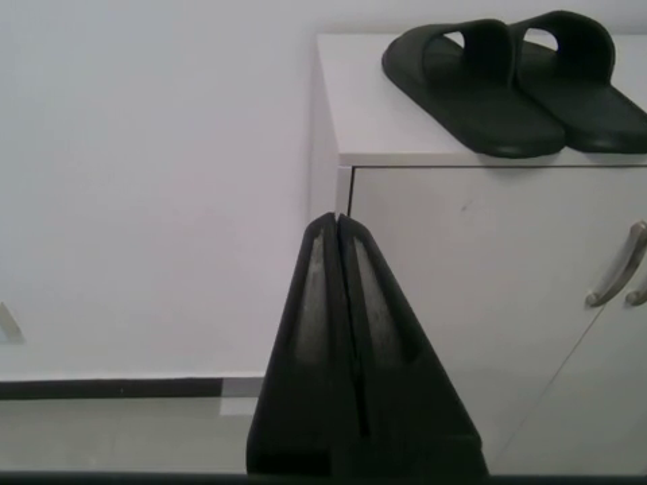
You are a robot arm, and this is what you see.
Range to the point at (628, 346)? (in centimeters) approx. 42.1 centimetres
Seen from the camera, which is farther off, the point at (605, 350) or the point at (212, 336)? the point at (212, 336)
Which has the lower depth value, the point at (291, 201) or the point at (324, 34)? the point at (324, 34)
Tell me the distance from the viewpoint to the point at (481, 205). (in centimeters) approx. 29.1 centimetres
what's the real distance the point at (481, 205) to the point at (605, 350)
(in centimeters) approx. 24.2 centimetres
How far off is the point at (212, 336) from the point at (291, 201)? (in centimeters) approx. 30.8 centimetres
